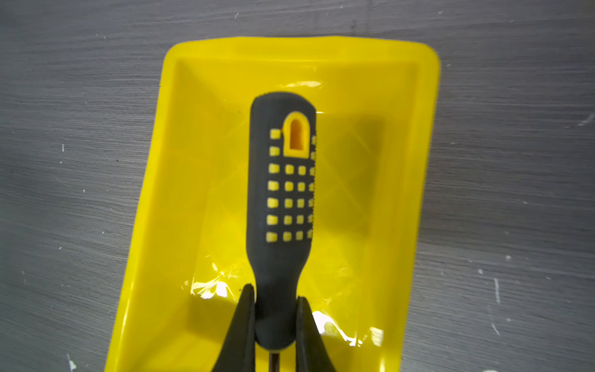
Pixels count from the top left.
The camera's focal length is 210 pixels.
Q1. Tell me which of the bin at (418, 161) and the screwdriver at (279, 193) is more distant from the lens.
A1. bin

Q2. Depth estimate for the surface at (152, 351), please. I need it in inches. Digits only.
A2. 6.3

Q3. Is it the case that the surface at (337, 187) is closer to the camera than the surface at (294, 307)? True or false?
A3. False.

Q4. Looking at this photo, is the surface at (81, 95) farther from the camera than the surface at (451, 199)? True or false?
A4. True.

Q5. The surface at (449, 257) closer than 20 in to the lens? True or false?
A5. True.

